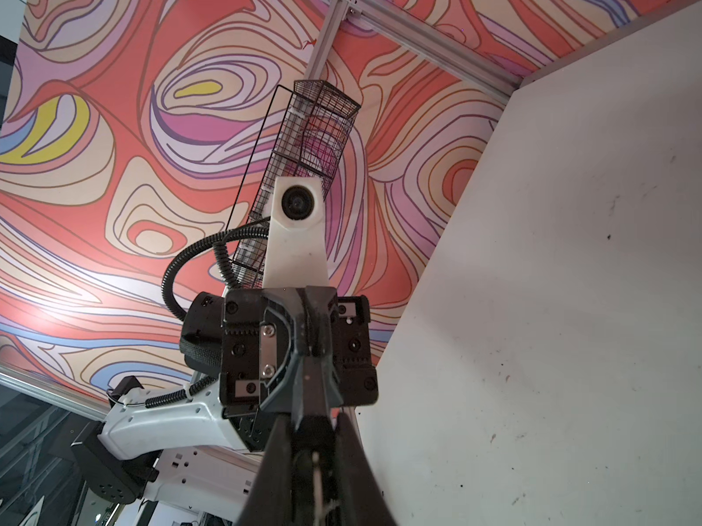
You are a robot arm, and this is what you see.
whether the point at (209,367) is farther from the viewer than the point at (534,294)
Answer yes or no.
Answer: no
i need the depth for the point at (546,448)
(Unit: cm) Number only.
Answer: 30
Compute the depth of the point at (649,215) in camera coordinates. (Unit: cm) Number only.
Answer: 31
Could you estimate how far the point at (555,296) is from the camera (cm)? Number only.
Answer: 36
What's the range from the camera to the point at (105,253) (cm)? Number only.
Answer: 60
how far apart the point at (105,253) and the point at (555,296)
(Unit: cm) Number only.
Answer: 82
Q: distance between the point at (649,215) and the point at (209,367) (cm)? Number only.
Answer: 42
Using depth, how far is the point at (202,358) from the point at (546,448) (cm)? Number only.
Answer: 32
